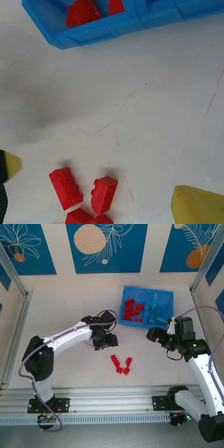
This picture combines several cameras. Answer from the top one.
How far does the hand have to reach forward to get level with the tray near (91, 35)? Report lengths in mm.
Approx. 250 millimeters.
